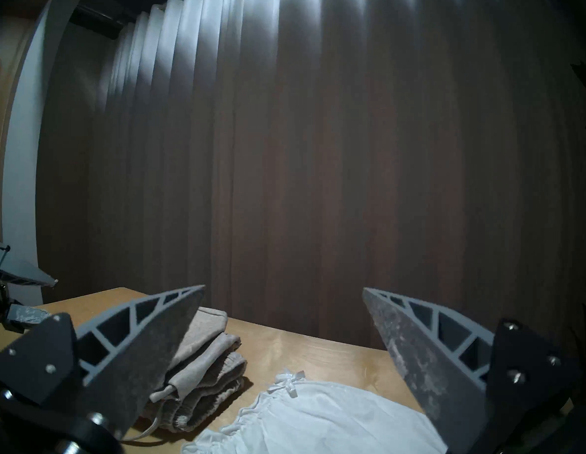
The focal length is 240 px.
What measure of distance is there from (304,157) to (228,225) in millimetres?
530

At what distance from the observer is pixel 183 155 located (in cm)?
139.2

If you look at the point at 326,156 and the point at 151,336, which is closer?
the point at 151,336

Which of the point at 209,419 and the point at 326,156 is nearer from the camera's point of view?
the point at 209,419

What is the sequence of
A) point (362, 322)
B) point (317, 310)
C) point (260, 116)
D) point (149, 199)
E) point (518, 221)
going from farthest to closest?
point (149, 199) > point (260, 116) > point (317, 310) > point (362, 322) > point (518, 221)

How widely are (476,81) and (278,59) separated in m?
0.881

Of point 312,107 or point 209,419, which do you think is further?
point 312,107

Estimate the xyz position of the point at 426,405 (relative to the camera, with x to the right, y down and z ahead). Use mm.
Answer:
(42, 55, 65)

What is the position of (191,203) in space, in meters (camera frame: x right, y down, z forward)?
(-0.589, -0.135, 1.356)

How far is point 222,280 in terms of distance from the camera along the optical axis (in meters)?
1.272

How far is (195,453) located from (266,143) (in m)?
1.136

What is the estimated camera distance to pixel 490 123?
75.1 centimetres

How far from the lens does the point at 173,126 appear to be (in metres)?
1.401

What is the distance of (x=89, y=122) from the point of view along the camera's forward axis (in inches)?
74.33

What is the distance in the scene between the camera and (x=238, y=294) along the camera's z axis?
1236 millimetres

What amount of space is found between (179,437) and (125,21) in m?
3.160

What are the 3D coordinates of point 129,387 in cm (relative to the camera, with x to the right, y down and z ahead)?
(-4.8, 4.8, 6.0)

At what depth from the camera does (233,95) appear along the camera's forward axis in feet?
4.062

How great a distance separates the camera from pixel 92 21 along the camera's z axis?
1.629 meters

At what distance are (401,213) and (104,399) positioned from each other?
96.7cm

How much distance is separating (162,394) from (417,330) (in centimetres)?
29.1

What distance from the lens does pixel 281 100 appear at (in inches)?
43.43

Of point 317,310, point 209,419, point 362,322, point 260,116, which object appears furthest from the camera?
point 260,116
